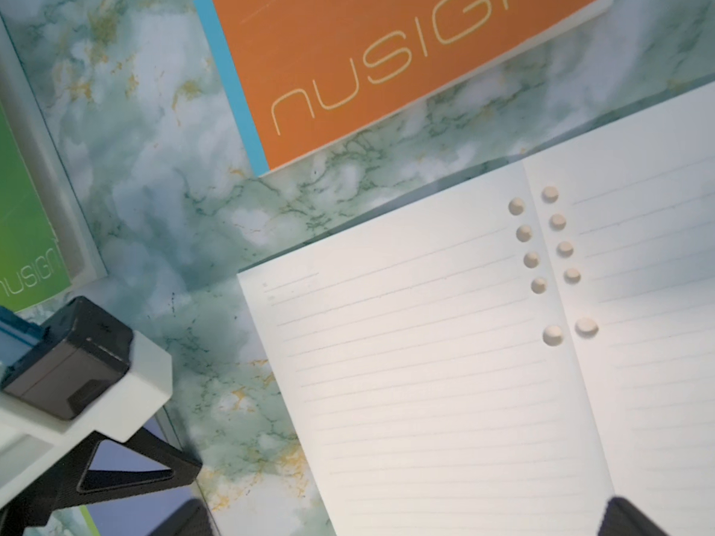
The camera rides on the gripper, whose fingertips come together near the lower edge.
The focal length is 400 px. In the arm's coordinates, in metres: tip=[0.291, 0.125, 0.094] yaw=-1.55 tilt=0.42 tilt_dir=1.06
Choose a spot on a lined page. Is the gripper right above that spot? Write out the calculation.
Lined page: at (442, 418)
Spot straight below the gripper: (463, 372)
Error right in the picture ≈ -0.008 m
Error up in the picture ≈ -0.023 m
Picture right, in the arm's axes = (cos(yaw), sin(yaw)) = (cos(-1.55), sin(-1.55)) = (0.021, -1.000)
Picture up, in the arm's axes = (-sin(yaw), cos(yaw)) = (1.000, 0.021)
Move = error right × picture right + error up × picture up = -0.008 × (0.021, -1.000) + (-0.023) × (1.000, 0.021) = (-0.023, 0.008) m
Target = tip + move = (0.291, 0.125) + (-0.023, 0.008) = (0.268, 0.133) m
Length of the move = √((-0.023)² + 0.008²) = 0.024 m
Lined up (within 0.02 m)? 0.024 ≥ 0.02, so no
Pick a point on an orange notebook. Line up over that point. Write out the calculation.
Orange notebook: at (346, 26)
Spot straight below the gripper: (463, 372)
Error right in the picture ≈ -0.050 m
Error up in the picture ≈ 0.125 m
Picture right, in the arm's axes = (cos(yaw), sin(yaw)) = (cos(-1.55), sin(-1.55)) = (0.021, -1.000)
Picture up, in the arm's axes = (-sin(yaw), cos(yaw)) = (1.000, 0.021)
Move = error right × picture right + error up × picture up = -0.050 × (0.021, -1.000) + 0.125 × (1.000, 0.021) = (0.124, 0.053) m
Target = tip + move = (0.291, 0.125) + (0.124, 0.053) = (0.415, 0.178) m
Length of the move = √(0.124² + 0.053²) = 0.135 m
Lined up before the move (within 0.02 m)? 0.135 ≥ 0.02, so no
